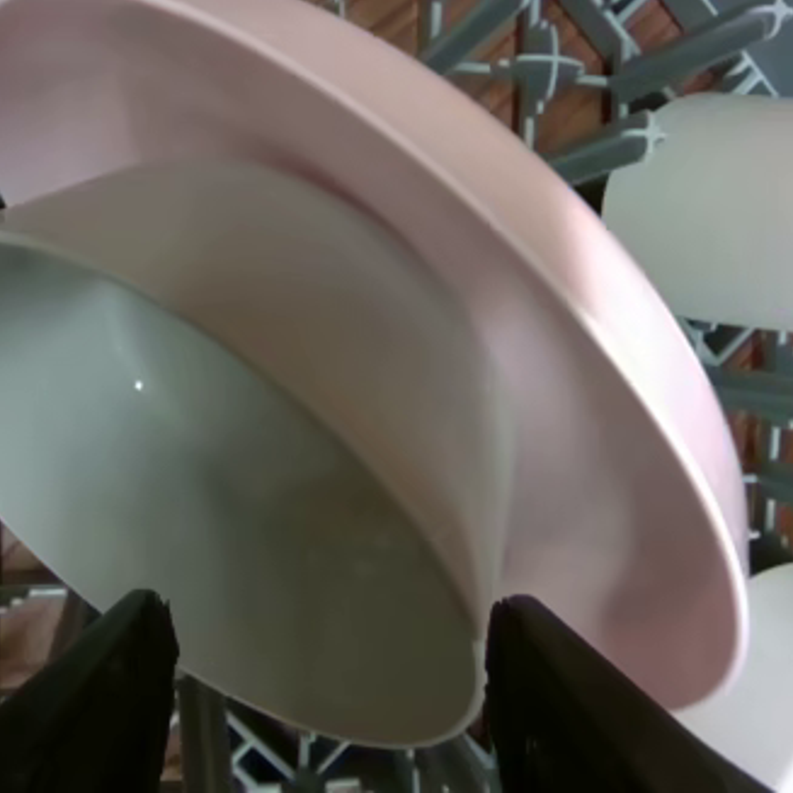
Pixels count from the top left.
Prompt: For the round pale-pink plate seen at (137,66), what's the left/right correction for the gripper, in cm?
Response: left: 3 cm

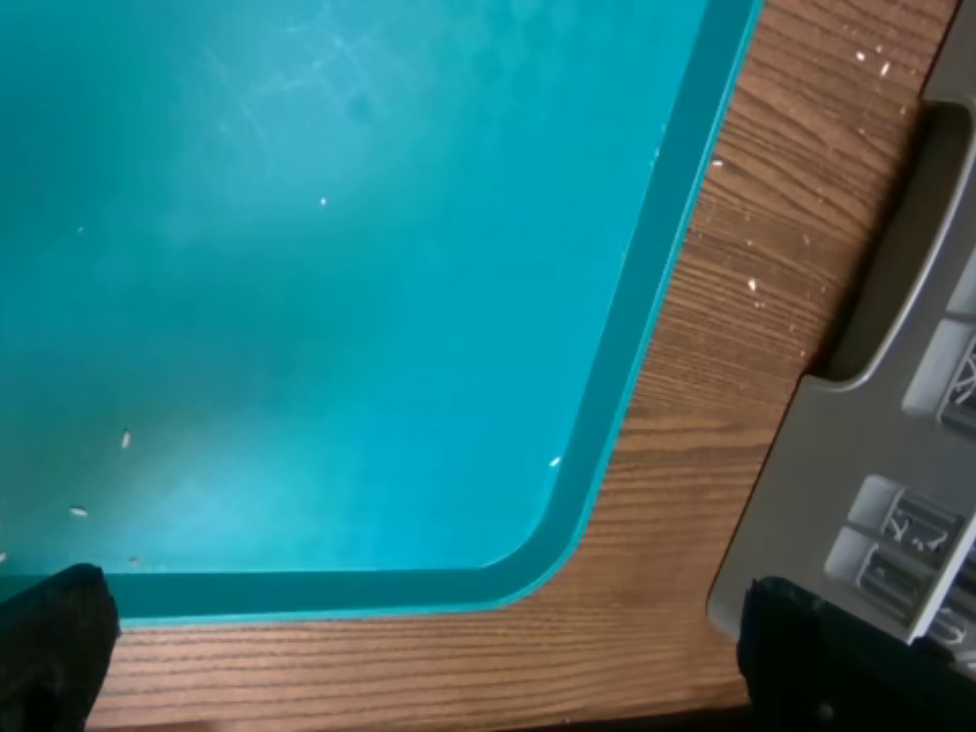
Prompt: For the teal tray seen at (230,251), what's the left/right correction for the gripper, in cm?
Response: left: 7 cm

